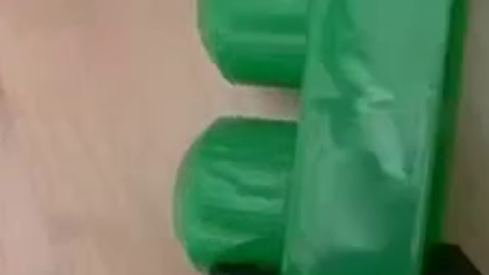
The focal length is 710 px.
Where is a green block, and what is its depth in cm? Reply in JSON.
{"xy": [335, 219], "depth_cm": 8.7}
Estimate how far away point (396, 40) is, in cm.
8.4
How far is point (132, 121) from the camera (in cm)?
12.1
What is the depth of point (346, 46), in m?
0.09
